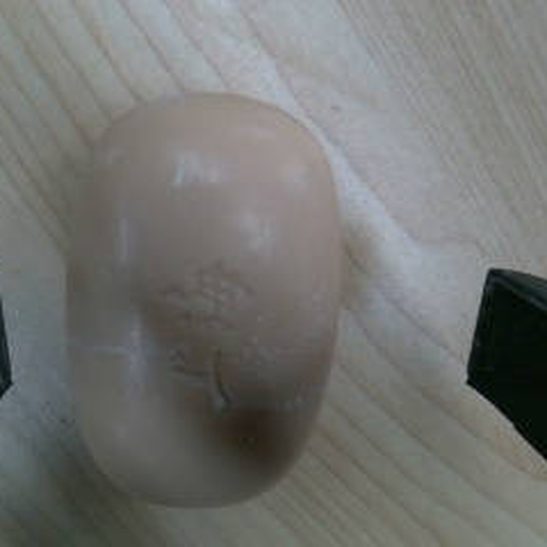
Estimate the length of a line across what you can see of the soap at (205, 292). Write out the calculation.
Actual span ≈ 7.4 cm
Edges: (205, 94), (205, 507)
Span in pixels = 507 - 94 = 413 px
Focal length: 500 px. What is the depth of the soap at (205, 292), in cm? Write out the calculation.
Depth = focal length · actual span / span in pixels = 500 · 7.4 / 413 = 9.0 cm
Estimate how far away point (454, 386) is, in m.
0.130
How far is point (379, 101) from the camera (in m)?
0.113
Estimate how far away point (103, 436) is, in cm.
8.9
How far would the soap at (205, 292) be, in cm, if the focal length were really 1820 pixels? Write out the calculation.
Depth = focal length · actual span / span in pixels = 1820 · 7.4 / 413 = 32.6 cm
